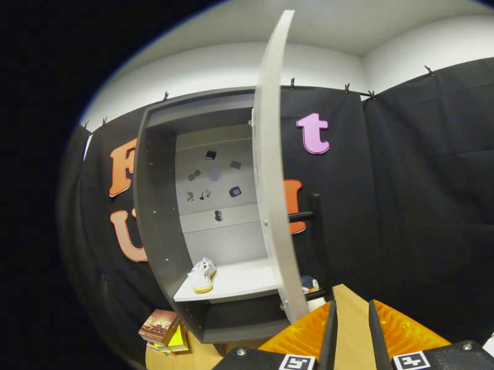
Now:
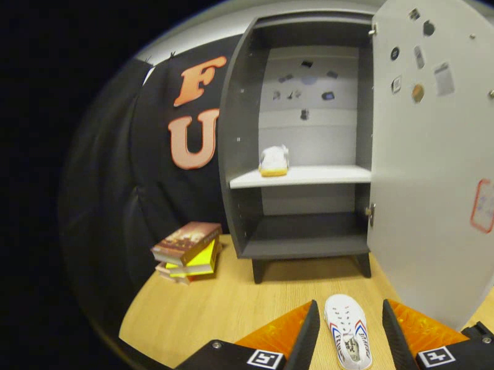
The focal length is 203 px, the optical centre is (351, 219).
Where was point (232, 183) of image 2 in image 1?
[175, 297]
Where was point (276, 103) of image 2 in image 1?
[191, 205]
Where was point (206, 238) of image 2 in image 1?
[172, 325]
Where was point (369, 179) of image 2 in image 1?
[275, 287]
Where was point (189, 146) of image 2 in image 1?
[132, 241]
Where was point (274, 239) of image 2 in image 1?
[221, 329]
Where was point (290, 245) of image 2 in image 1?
[233, 335]
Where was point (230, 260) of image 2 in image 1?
[196, 342]
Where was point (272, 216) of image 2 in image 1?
[216, 304]
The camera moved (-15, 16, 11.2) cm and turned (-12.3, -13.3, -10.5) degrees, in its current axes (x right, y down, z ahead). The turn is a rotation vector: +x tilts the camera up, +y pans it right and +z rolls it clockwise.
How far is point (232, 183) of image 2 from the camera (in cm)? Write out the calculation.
Same point in image 1: (175, 297)
Lens distortion: too large to triangulate
Estimated depth ≈ 36.9 cm
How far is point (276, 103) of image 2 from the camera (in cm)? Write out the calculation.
Same point in image 1: (191, 205)
Lens distortion: too large to triangulate
Estimated depth ≈ 54.2 cm
